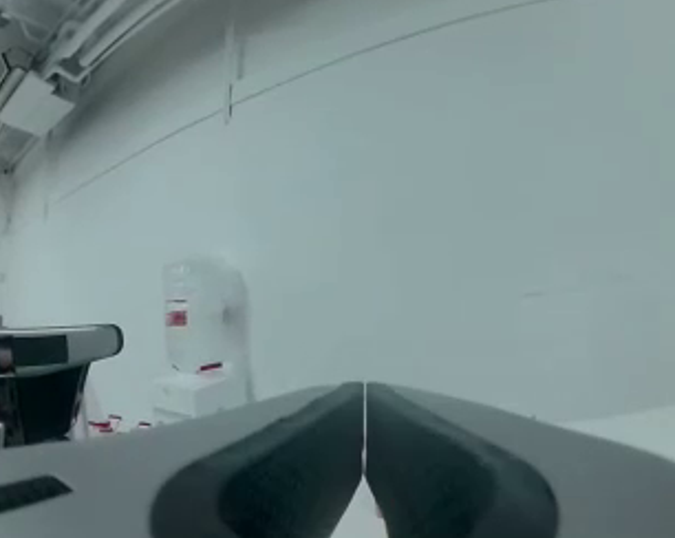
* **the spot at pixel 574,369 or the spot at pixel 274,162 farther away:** spot at pixel 274,162
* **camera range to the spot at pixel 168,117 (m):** 1.80
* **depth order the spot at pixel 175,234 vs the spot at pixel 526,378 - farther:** spot at pixel 175,234
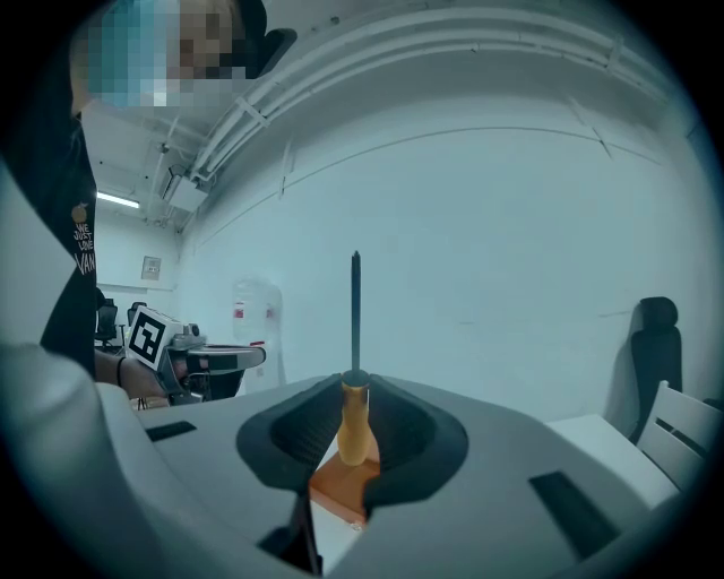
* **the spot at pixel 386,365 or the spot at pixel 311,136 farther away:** spot at pixel 311,136
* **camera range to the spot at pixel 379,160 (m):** 0.90
